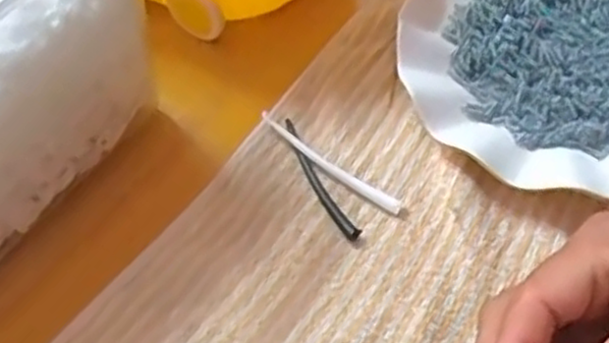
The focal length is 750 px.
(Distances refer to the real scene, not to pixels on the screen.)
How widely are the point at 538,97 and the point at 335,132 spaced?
110 mm

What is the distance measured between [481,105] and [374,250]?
3.92 inches

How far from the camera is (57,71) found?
341mm

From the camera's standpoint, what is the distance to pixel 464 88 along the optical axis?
404 millimetres

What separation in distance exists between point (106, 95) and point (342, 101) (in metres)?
0.127

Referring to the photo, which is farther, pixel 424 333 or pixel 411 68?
pixel 411 68

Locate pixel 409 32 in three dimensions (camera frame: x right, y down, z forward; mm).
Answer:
(58, -77, 413)

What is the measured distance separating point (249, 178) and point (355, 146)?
59 mm

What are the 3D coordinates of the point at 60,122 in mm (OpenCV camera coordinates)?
(-117, -24, 363)

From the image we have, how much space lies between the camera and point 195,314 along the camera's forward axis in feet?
1.169

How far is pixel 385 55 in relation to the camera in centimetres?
43.3

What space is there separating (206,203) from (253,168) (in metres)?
0.032

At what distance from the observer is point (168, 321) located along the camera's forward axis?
1.162ft

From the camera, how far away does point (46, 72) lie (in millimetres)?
333

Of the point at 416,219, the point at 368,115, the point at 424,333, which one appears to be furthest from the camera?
the point at 368,115

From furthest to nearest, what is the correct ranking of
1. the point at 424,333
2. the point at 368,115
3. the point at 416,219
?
the point at 368,115
the point at 416,219
the point at 424,333

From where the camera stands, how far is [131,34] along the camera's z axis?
1.220 ft

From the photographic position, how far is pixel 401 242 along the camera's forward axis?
36.5 cm

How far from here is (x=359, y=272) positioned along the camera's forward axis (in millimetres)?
358

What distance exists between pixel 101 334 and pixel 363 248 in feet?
0.425

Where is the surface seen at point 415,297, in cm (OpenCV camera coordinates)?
(5.1, 5.8, 34.7)

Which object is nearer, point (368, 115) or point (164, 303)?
point (164, 303)
